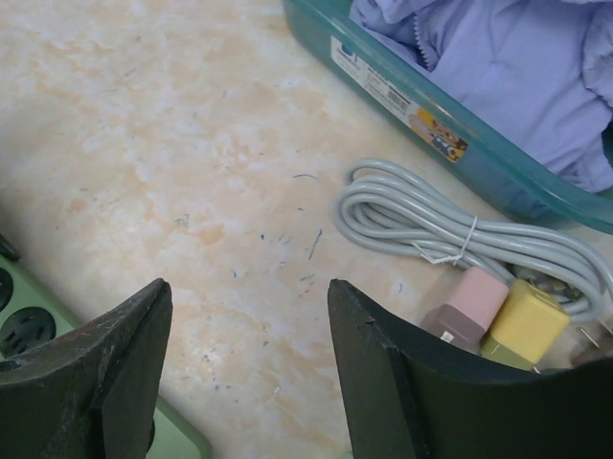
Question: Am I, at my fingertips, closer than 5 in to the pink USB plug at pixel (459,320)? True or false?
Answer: False.

